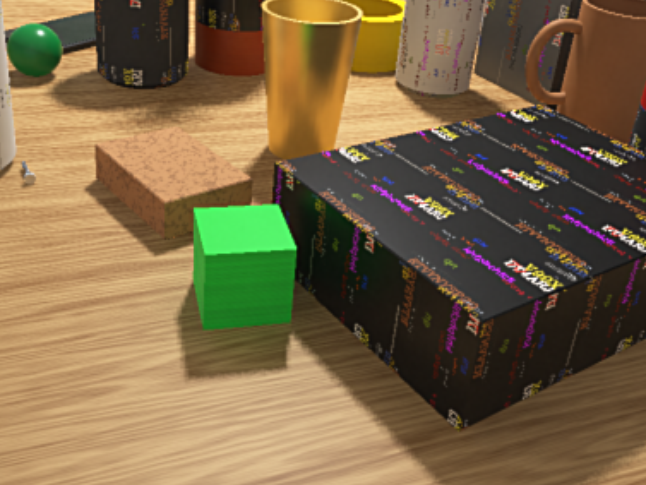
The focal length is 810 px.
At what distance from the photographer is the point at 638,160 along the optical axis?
0.472 meters

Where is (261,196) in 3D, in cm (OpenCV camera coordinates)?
(-4.0, -3.0, 52.0)

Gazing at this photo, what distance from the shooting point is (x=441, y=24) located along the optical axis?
658 millimetres

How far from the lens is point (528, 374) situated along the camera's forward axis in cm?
36.6

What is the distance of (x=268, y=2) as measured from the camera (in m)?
0.538

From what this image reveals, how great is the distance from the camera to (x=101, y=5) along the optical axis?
2.052 feet

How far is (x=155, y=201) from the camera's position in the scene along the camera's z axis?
461 mm

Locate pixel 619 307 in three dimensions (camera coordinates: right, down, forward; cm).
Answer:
(14.1, 3.1, 38.8)

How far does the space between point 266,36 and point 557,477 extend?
32.8 cm

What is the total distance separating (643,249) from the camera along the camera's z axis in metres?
0.383

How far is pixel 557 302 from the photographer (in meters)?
0.351
